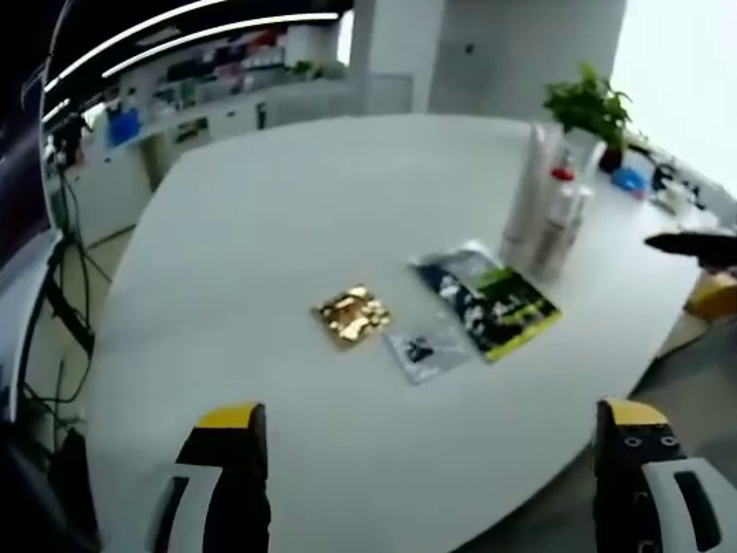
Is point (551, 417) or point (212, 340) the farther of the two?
point (212, 340)

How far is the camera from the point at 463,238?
0.392 meters

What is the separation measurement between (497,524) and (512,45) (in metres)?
3.186

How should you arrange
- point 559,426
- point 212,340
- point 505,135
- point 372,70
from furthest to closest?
1. point 372,70
2. point 505,135
3. point 212,340
4. point 559,426

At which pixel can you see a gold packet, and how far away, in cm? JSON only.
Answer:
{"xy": [352, 316], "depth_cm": 29.1}

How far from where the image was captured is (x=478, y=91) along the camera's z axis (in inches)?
96.81

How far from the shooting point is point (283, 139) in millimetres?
805

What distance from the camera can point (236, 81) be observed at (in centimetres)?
332.5

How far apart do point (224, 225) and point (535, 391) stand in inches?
18.81

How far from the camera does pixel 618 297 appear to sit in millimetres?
293

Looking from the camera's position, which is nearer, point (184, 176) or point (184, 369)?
point (184, 369)

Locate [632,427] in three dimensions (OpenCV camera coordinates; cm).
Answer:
(7.9, 4.9, 5.3)

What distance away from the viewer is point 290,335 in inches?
10.81

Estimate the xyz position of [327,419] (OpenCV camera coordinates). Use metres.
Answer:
(-0.037, 0.112, 0.212)

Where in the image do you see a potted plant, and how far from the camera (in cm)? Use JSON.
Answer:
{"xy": [589, 109], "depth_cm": 65.2}

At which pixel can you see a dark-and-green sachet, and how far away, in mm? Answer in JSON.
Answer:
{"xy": [490, 303], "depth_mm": 292}

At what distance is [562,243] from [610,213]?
402mm

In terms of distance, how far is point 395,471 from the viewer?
0.178 metres

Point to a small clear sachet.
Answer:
(426, 351)

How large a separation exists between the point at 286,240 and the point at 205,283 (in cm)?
12.7

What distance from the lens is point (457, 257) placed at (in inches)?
13.98
